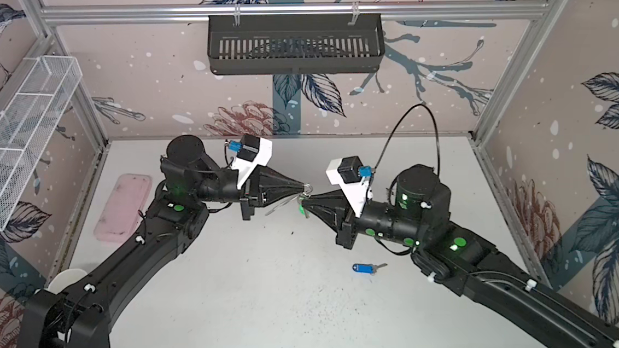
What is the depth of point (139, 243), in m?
0.548
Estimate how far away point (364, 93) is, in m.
1.186
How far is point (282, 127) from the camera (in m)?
1.276
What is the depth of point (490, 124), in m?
1.216
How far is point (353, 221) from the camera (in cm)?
61.0
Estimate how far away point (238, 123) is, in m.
1.271
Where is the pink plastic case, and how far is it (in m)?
(121, 211), 1.070 m
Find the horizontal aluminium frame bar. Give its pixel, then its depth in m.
(501, 7), 0.954 m
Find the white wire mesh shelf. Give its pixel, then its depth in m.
(14, 146), 0.804 m
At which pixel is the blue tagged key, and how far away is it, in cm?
(369, 269), 95.0 cm
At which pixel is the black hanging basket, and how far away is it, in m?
(298, 44), 1.088 m
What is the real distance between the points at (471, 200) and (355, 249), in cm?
61.7
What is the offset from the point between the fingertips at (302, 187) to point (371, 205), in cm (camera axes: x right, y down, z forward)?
10.6, 2.7, -4.4
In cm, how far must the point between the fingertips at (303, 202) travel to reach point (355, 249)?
11.8
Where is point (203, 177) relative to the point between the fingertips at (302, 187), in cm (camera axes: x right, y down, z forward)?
-16.0, -1.7, -3.9
